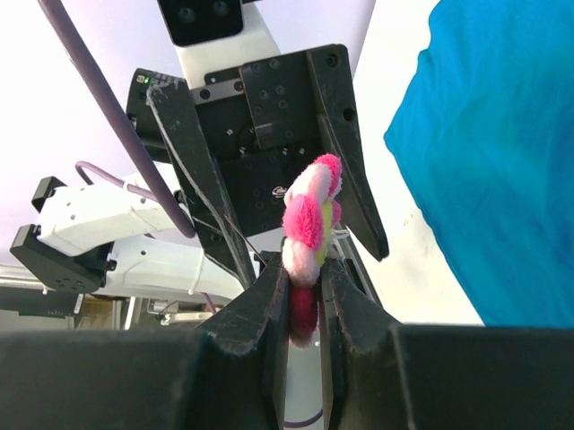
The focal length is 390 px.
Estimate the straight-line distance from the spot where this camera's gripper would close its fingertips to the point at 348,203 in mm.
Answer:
63

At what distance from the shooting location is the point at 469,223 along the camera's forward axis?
0.339m

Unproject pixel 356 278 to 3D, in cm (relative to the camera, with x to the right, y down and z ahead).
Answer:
(10.5, 9.5, 57.8)

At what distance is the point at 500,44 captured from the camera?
0.330 meters

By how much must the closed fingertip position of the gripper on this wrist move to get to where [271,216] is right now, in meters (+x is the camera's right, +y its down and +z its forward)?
(-0.017, -0.017, 0.098)

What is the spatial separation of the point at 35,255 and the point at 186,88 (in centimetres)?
32.5

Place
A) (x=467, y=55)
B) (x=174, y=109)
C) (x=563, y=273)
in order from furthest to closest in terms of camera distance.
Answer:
(x=467, y=55)
(x=563, y=273)
(x=174, y=109)

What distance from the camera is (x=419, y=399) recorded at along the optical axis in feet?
0.098

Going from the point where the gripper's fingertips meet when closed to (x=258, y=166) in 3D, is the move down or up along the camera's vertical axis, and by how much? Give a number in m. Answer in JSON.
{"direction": "up", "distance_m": 0.047}

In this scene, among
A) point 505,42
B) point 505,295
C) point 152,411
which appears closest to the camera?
point 152,411

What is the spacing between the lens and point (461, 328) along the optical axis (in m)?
0.033

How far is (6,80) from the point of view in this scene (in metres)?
0.686

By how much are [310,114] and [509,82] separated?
19.9 centimetres

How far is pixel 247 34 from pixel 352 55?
565mm

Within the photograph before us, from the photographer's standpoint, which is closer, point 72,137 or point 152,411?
point 152,411

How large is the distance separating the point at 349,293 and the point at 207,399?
0.211 ft

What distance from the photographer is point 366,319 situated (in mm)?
82

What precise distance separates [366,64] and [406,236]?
362 millimetres

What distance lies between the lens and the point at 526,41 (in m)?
0.299

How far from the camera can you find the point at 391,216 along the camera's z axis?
500mm

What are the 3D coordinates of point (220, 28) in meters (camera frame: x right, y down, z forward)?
(-0.036, -0.102, 0.214)

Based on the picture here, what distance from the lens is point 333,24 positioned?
2.290 ft

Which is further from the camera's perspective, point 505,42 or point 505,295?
point 505,42

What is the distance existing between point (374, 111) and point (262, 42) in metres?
0.414

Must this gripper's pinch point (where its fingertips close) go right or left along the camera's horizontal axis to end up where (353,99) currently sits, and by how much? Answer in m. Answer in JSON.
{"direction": "right", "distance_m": 0.030}

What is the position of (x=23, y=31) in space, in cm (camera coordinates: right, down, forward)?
(-42.5, -29.7, 65.2)

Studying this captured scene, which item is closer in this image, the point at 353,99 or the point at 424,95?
the point at 353,99
